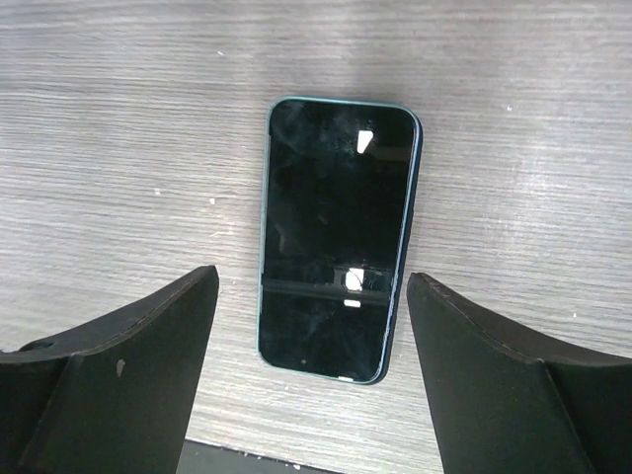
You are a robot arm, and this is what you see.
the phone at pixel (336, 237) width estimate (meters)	0.07
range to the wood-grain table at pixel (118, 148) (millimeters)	222
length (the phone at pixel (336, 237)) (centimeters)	14
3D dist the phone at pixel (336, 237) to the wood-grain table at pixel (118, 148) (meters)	0.14
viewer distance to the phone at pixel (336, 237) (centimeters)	19
